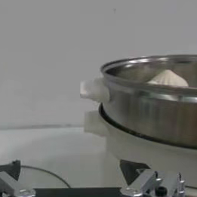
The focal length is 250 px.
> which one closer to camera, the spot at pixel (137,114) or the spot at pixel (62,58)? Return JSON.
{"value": "spot at pixel (137,114)"}
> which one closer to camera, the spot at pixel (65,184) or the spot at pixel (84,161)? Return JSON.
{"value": "spot at pixel (65,184)"}
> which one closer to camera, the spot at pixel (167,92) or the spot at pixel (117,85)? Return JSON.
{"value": "spot at pixel (167,92)"}
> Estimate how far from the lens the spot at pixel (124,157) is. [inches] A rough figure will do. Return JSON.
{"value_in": 15}
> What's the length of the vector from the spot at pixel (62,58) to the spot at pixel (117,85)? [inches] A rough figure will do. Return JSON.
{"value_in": 14}
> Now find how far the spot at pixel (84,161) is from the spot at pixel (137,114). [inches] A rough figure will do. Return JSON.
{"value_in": 10}
